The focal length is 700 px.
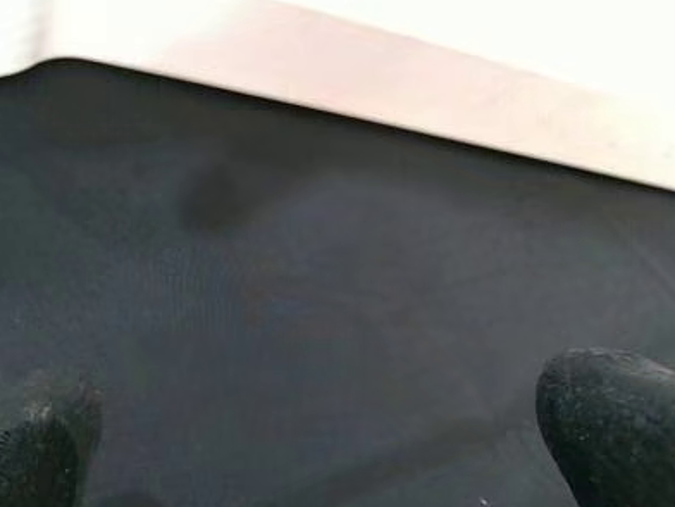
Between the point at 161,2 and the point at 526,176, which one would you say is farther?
the point at 526,176

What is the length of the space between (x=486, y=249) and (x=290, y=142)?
80mm

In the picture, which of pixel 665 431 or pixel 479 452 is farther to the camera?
pixel 479 452

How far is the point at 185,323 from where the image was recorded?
185 millimetres

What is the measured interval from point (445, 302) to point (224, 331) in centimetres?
7.9

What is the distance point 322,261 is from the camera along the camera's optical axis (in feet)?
0.725

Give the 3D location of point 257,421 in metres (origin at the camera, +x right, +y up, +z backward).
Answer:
(-0.020, -0.042, -0.175)

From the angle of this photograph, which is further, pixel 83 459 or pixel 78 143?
pixel 78 143

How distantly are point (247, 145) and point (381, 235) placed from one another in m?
0.054

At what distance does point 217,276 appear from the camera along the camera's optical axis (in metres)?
0.199

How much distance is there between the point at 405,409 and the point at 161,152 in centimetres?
10.8

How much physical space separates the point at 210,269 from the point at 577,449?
129 mm

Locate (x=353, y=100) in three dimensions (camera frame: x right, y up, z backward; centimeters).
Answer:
(0.6, 5.4, -25.7)

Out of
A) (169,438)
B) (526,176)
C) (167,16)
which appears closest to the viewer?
(169,438)

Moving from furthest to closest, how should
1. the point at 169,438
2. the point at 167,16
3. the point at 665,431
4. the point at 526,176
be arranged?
the point at 526,176
the point at 167,16
the point at 169,438
the point at 665,431

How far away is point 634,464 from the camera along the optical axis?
0.081 metres

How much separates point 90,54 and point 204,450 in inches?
5.13

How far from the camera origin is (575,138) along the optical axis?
300mm

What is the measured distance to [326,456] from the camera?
17.8cm

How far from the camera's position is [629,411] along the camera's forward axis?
0.083 meters

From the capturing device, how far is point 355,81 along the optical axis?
251 mm

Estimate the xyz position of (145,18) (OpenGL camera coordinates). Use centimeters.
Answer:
(-5.8, 7.1, -21.5)

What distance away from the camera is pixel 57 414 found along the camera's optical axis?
0.081 meters
